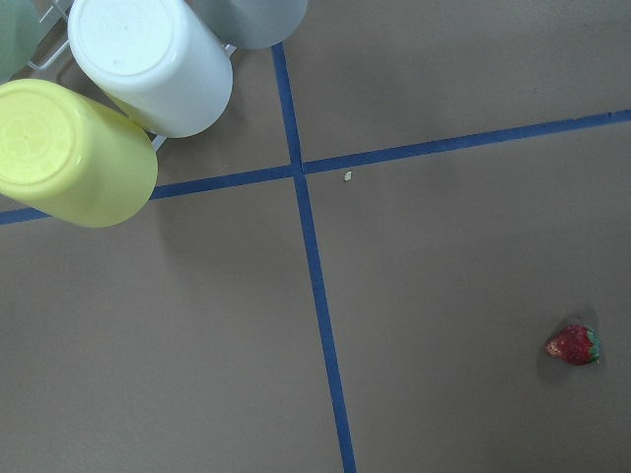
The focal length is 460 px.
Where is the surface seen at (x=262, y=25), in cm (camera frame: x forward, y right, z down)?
(27.6, -3.2, -12.9)

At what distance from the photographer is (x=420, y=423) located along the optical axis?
37.0 centimetres

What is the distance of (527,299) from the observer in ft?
1.232

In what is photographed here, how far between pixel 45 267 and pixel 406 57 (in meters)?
0.335

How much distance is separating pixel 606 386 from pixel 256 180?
33.4cm

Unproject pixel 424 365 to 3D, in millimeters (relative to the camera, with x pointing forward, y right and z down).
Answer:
(371, 88, 102)

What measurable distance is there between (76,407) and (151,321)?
8.9 centimetres

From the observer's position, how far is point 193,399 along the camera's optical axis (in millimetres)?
363

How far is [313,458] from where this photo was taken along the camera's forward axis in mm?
366

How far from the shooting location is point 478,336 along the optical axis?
373 millimetres

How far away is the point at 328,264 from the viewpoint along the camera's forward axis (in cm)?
37.0

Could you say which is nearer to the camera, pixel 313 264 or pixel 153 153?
pixel 153 153

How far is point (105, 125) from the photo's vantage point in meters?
0.233

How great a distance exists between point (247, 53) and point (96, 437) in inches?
12.92

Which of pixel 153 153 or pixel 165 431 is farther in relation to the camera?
pixel 165 431

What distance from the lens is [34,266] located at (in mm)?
361

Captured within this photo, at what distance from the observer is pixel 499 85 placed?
379mm

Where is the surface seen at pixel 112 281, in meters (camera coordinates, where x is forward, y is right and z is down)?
(0.363, -0.161, 0.033)

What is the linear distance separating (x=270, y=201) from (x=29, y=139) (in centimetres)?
18.7

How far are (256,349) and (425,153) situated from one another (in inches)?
8.24
